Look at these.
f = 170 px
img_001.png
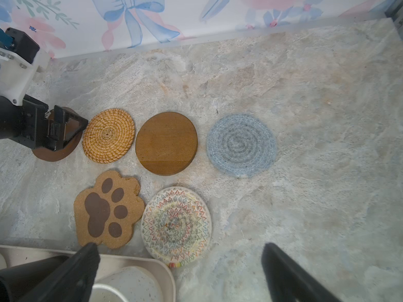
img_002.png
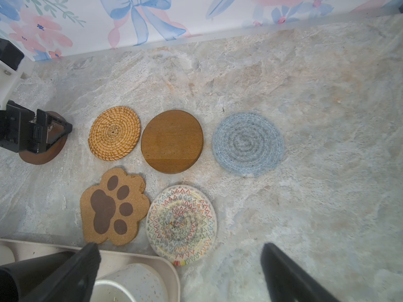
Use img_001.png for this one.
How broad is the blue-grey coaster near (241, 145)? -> 4.2 inches
